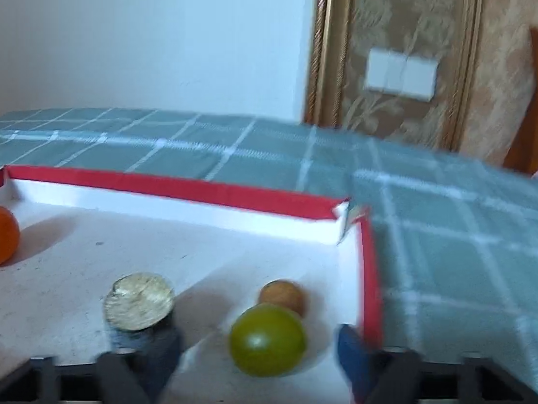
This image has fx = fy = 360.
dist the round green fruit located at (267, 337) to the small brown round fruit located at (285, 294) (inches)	1.5
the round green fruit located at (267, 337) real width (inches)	1.3
